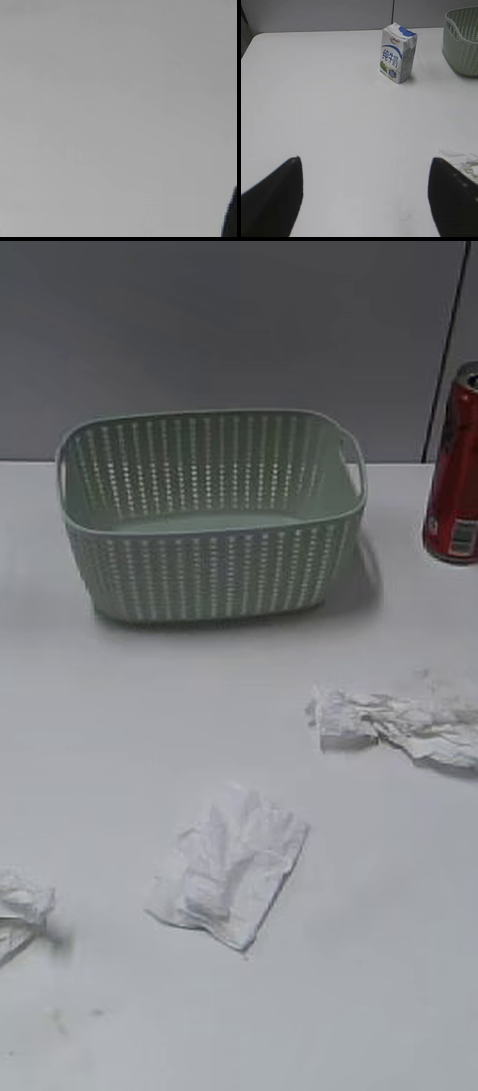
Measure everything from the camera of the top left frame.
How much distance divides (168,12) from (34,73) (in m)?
0.119

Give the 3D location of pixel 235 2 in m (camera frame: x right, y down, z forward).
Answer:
(0.093, -0.093, 0.423)

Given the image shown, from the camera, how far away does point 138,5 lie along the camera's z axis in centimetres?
41.4

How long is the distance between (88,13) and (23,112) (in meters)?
0.101

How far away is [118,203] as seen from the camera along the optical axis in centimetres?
33.3

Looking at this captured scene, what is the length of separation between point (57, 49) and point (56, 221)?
133mm

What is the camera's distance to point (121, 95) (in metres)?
0.372

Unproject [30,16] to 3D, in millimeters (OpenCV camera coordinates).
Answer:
(-68, -79, 399)

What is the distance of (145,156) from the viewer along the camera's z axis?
0.351 metres

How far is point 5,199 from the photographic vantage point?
328 mm

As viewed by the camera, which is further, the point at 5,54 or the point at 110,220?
the point at 5,54

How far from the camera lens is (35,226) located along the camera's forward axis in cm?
32.1

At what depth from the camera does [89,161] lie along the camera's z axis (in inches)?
13.60

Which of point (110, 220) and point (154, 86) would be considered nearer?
point (110, 220)

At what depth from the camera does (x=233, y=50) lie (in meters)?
0.400

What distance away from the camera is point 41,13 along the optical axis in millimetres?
402

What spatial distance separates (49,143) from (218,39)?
0.511ft

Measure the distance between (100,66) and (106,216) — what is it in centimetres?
11.5

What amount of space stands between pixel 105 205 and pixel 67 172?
0.111ft

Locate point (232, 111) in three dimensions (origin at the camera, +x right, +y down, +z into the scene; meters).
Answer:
(0.081, -0.005, 0.373)
